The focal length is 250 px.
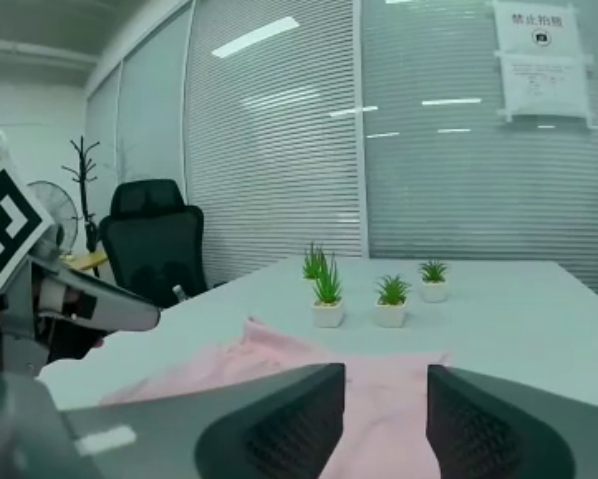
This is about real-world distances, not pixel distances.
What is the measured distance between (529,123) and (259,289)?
1014 millimetres

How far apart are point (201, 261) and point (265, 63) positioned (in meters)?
1.007

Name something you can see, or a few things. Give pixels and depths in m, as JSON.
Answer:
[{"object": "shirt", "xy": [212, 362], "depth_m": 0.356}]

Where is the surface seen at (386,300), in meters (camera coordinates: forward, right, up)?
(0.412, 0.149, -0.109)

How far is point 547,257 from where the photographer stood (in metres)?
0.577

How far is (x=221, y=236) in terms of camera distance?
1416mm

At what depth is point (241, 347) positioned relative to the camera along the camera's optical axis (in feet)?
1.246

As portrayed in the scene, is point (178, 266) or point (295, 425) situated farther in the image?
point (178, 266)

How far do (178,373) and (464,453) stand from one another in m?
0.405

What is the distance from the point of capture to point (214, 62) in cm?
128.4

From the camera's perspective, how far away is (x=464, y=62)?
0.639 meters

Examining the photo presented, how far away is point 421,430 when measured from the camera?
0.602 feet

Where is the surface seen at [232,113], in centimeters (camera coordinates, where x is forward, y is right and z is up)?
(124.1, -35.6, 61.9)

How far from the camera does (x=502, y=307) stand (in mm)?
365

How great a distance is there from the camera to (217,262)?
1471 mm

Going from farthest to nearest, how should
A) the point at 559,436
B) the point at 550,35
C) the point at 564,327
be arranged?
the point at 550,35, the point at 564,327, the point at 559,436

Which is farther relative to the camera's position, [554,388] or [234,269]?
[234,269]

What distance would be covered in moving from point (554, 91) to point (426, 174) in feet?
1.799
